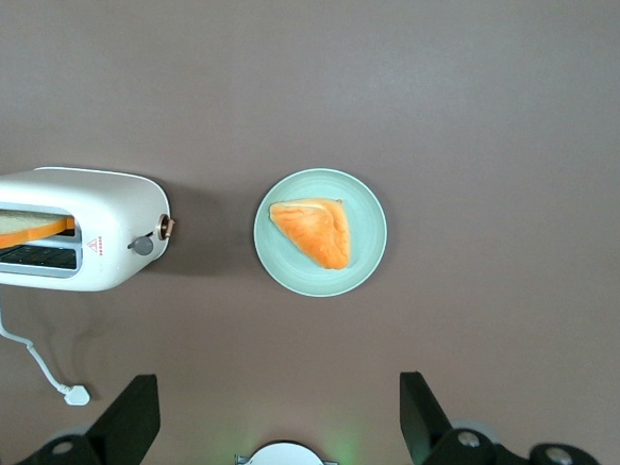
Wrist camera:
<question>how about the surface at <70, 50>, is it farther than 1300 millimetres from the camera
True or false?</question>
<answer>false</answer>
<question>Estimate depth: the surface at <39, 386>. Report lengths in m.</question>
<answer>0.726</answer>
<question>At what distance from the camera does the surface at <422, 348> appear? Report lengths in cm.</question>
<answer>68.5</answer>
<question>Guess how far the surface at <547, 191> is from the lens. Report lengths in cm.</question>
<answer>61.6</answer>
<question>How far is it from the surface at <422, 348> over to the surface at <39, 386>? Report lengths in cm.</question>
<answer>67.7</answer>
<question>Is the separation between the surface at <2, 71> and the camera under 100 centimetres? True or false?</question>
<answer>true</answer>
